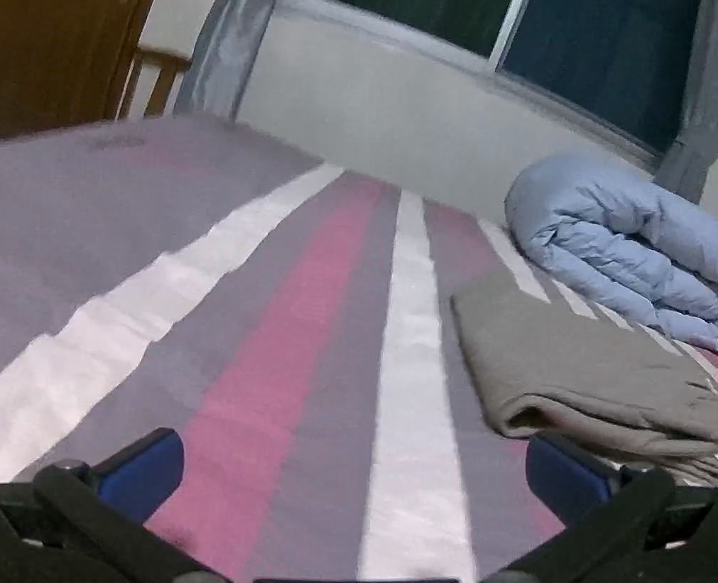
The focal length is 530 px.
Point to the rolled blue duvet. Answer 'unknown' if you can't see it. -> [626, 247]
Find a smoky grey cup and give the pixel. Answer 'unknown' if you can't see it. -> unknown
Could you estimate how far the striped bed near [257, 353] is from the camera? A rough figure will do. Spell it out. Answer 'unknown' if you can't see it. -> Thirty-five centimetres.
